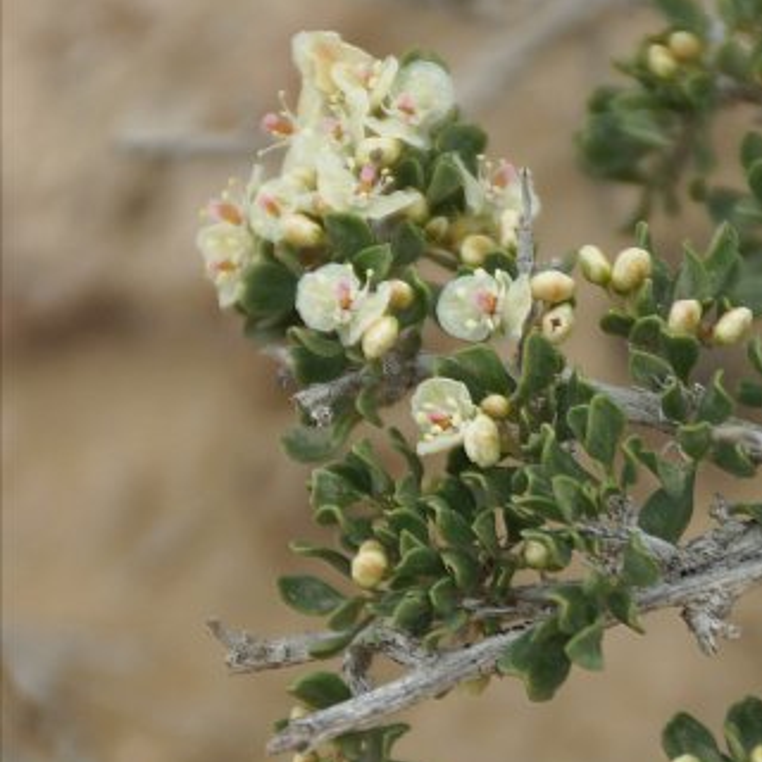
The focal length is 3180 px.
> Estimate the camera's range to the cream colored flower at pixel (225, 246). (Unit: centimetres) Tell me briefly.
The camera is 30.0 centimetres from the cream colored flower at pixel (225, 246).
> Give me a length estimate for the cream colored flower at pixel (225, 246). (Unit: centimetres) Tell me briefly.
1.1 centimetres or so.
> If you measured straight from the cream colored flower at pixel (225, 246) to the white flower cluster at pixel (329, 175) with a ruler, what would you get, in centimetres? Tell me briefly.
Straight line: 1.4 centimetres.
> Estimate how far from the lens the white flower cluster at pixel (329, 175) is. (Unit: centimetres) Tell me briefly.
29.2 centimetres.
